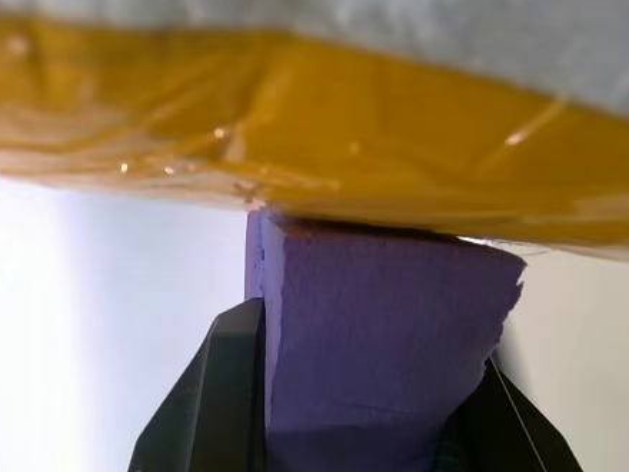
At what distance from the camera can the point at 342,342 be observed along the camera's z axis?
0.198 feet

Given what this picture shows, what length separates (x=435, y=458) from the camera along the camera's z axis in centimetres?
7.0

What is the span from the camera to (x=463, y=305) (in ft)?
0.198

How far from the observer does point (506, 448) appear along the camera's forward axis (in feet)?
0.211

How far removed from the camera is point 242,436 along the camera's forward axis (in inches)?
2.32

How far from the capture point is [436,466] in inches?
2.76

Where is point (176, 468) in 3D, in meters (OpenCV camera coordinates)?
(-0.014, 0.024, 0.057)

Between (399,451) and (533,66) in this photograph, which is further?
(399,451)

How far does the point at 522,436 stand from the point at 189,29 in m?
0.057

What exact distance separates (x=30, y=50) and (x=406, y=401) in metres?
0.052

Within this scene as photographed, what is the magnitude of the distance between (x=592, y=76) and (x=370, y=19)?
0.062 ft

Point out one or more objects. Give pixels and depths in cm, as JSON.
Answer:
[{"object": "purple block", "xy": [376, 398], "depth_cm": 6.4}]

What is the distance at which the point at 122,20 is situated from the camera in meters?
0.045

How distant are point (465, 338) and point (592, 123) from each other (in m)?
0.025

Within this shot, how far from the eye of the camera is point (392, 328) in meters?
0.060

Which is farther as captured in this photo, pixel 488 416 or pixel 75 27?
pixel 488 416

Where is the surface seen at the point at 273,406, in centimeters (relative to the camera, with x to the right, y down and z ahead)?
(-0.5, 2.0, 6.3)
